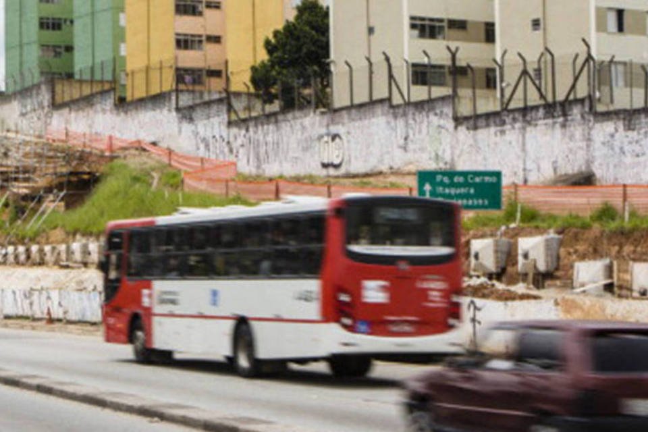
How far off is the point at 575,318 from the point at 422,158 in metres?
27.9

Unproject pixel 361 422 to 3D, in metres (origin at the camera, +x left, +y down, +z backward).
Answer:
(-0.46, 2.57, -17.91)

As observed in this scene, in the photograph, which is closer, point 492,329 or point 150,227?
point 492,329

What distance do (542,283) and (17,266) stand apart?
3499 cm

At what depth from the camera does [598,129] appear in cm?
4859

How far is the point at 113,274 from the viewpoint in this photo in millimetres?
31891

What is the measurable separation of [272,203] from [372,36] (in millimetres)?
49627

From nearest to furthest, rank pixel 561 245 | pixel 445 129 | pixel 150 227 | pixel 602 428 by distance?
1. pixel 602 428
2. pixel 150 227
3. pixel 561 245
4. pixel 445 129

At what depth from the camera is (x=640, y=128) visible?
47000 mm

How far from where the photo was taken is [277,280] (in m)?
25.0

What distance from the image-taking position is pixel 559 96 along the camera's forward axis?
5350cm

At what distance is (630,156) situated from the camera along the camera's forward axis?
47406 mm

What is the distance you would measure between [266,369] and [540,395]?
13.7 metres

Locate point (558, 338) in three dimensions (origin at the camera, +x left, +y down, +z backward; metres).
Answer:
(-2.06, 1.07, -12.65)

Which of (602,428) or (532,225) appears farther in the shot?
(532,225)

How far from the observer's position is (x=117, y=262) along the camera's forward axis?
31703 millimetres

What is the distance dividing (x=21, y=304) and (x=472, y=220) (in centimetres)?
1984

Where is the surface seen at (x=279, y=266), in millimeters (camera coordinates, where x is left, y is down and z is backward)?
(764, 869, -24938)

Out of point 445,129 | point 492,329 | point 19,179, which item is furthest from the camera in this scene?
point 19,179

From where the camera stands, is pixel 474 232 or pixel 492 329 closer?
pixel 492 329

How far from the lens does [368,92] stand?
62.6 m

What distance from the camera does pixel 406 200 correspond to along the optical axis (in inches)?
952

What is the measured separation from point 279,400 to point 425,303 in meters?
3.76
